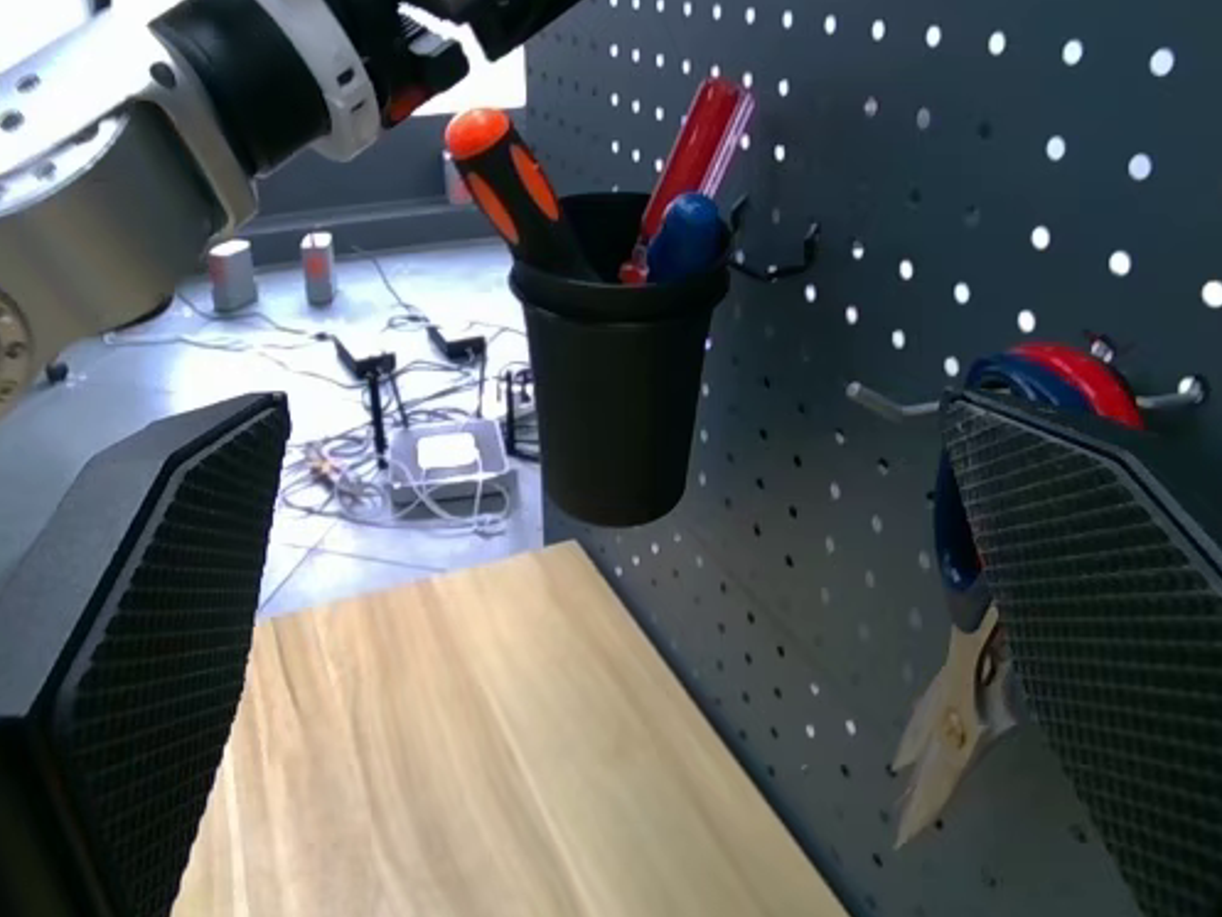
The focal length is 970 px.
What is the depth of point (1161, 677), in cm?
7.2
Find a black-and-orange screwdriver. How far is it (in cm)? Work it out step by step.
Location: (507, 192)
Edge pixels: (469, 112), (555, 272)
Size in the image = √((555 - 469)² + (272 - 112)²) = 182 px
Physical size ≈ 6.2 cm
Depth = focal length × physical size / size in the image = 970 × 6.2 / 182 = 33.0 cm
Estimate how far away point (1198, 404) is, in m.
0.21
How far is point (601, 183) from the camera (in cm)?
50.8
